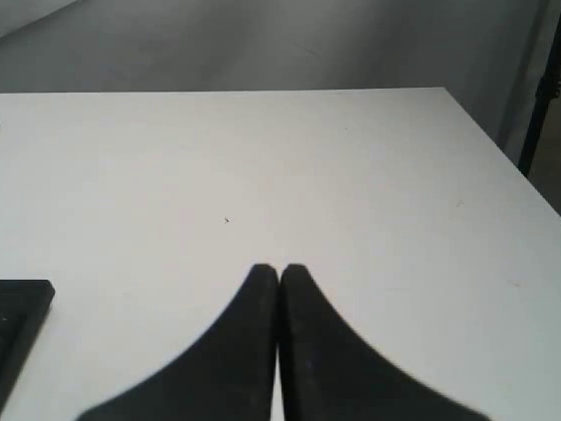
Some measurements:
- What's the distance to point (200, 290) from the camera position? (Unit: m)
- The camera is 0.360 m from point (200, 290).
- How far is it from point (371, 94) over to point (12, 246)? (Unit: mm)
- Approximately 473 mm.
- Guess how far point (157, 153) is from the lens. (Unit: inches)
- About 20.5 in.
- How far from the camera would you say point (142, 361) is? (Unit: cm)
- It's about 30.9 cm away.
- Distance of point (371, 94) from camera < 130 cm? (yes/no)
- Yes.
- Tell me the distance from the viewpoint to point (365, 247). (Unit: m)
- The depth is 0.403 m.
